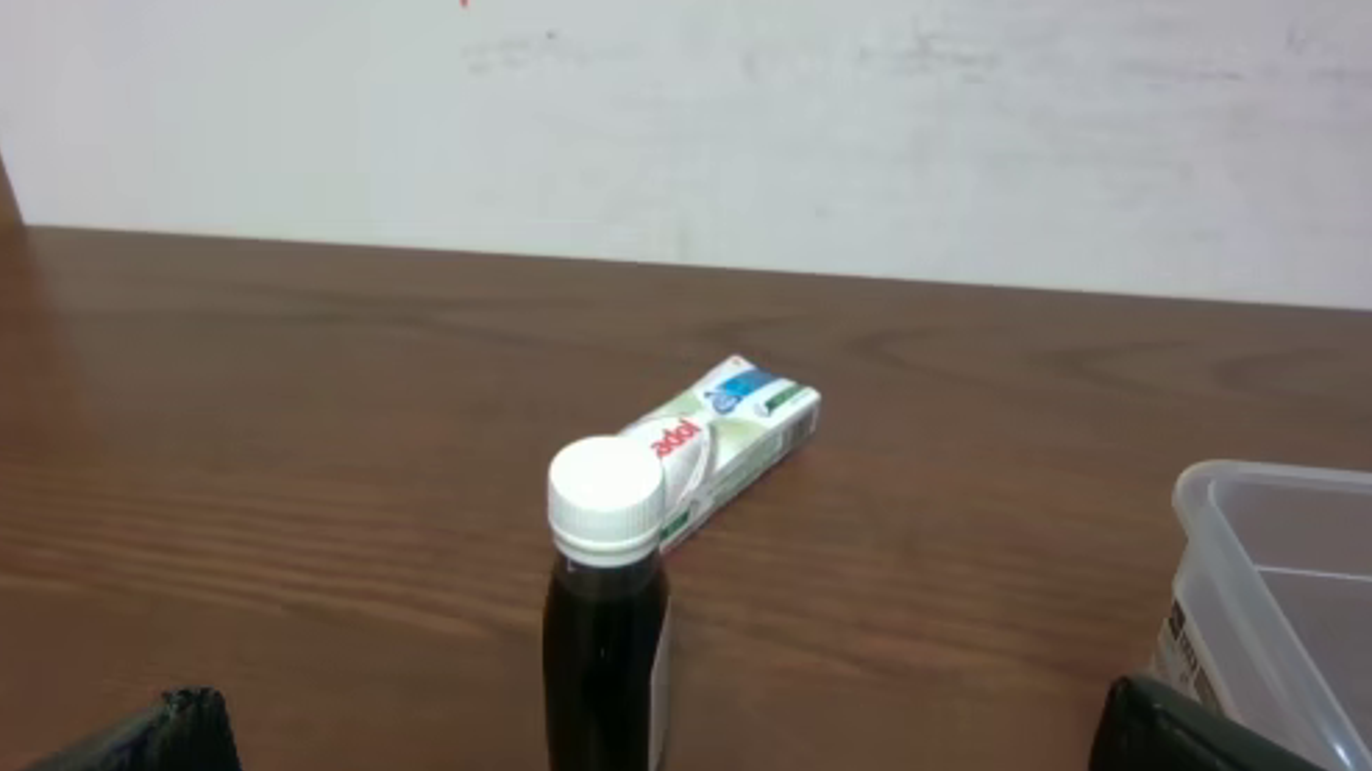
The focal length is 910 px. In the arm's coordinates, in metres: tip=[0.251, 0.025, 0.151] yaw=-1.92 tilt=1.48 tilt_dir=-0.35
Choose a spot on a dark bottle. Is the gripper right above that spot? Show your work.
Dark bottle: at (610, 583)
Spot straight below the gripper: below the image
Offset right in the image ≈ -0.006 m
Offset up in the image ≈ 0.112 m
Image right, in the arm's axes = (cos(yaw), sin(yaw)) = (cos(-1.92), sin(-1.92)) = (-0.342, -0.940)
Image up, in the arm's axes = (-sin(yaw), cos(yaw)) = (0.940, -0.342)
Move = offset right * image right + offset up * image up = -0.006 * (-0.342, -0.940) + 0.112 * (0.940, -0.342) = (0.107, -0.033) m
Target = tip + move = (0.251, 0.025) + (0.107, -0.033) = (0.358, -0.008) m
Distance to move = sqrt(0.107^2 + (-0.033)^2) = 0.112 m
Lined up (within 0.02 m)? 0.112 >= 0.02, so no
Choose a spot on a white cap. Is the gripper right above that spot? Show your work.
White cap: at (610, 494)
Spot straight below the gripper: below the image
Offset right in the image ≈ -0.006 m
Offset up in the image ≈ 0.119 m
Image right, in the arm's axes = (cos(yaw), sin(yaw)) = (cos(-1.92), sin(-1.92)) = (-0.342, -0.940)
Image up, in the arm's axes = (-sin(yaw), cos(yaw)) = (0.940, -0.342)
Move = offset right * image right + offset up * image up = -0.006 * (-0.342, -0.940) + 0.119 * (0.940, -0.342) = (0.114, -0.035) m
Target = tip + move = (0.251, 0.025) + (0.114, -0.035) = (0.365, -0.010) m
Distance to move = sqrt(0.114^2 + (-0.035)^2) = 0.119 m
Lined up (within 0.02 m)? 0.119 >= 0.02, so no
